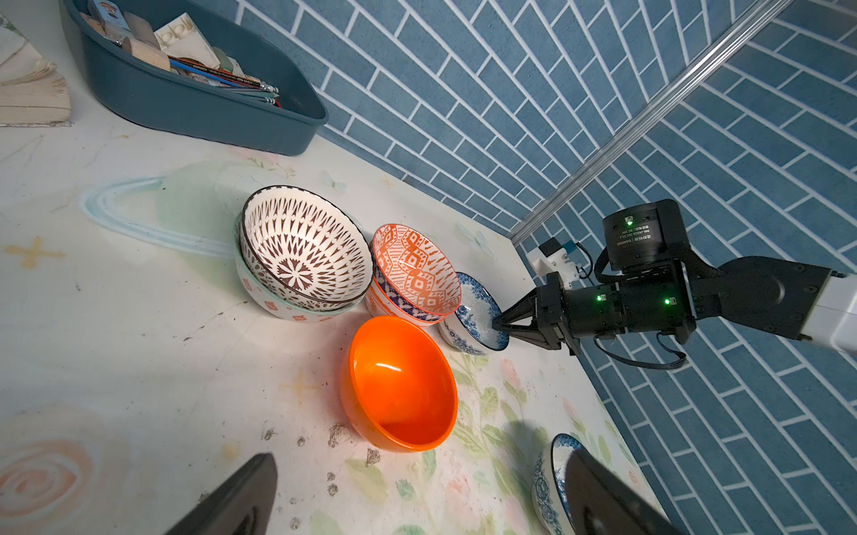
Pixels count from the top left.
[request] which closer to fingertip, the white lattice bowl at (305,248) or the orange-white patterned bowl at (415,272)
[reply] white lattice bowl
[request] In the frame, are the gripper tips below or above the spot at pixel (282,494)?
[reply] above
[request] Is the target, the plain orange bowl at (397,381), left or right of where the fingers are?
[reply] left
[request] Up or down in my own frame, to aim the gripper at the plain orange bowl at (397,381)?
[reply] down
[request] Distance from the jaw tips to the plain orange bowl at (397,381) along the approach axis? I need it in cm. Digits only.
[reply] 16.2
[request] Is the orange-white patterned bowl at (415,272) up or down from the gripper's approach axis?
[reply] down
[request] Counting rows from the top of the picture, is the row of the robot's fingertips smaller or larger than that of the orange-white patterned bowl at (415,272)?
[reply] larger
